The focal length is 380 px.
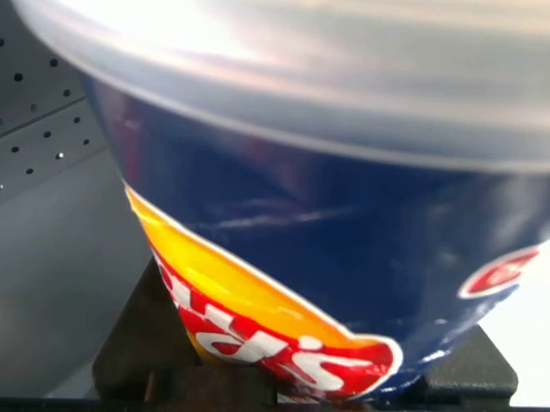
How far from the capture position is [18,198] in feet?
0.849

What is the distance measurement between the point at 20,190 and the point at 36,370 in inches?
5.15

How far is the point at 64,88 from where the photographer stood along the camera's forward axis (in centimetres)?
24.3

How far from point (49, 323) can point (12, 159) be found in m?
0.115

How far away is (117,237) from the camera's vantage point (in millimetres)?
256

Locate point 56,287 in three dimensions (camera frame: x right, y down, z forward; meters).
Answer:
(-0.139, 0.052, 0.227)

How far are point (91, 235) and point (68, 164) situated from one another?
2.61 inches

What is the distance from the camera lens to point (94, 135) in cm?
28.4

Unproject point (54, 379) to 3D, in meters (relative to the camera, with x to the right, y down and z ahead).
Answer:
(-0.122, 0.096, 0.197)

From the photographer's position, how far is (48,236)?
24.6 centimetres

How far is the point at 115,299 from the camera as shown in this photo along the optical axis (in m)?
0.230

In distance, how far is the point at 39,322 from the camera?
21.3cm

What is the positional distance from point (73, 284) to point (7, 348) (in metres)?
0.049

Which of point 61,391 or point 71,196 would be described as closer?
point 61,391

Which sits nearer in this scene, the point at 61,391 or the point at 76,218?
the point at 61,391

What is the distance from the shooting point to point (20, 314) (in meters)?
0.214

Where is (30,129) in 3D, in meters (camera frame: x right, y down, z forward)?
(-0.165, -0.051, 0.241)

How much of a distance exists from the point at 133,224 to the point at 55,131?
0.086 metres

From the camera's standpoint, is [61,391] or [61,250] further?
[61,250]

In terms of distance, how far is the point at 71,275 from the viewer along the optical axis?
0.234m

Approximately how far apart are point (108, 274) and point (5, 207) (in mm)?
94
